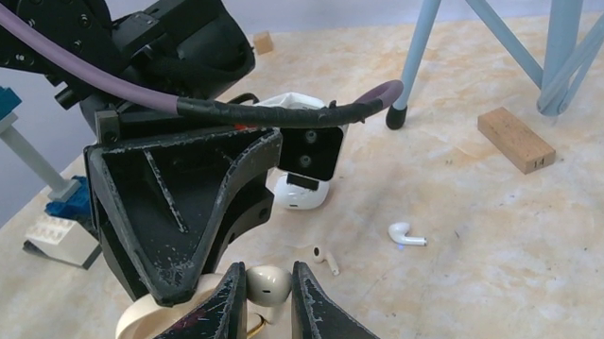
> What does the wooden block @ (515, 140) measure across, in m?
0.031 m
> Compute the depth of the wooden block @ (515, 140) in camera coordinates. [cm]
34.6 cm
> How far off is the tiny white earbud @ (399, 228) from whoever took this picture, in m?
0.332 m
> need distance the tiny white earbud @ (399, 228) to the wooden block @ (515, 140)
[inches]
5.1 in
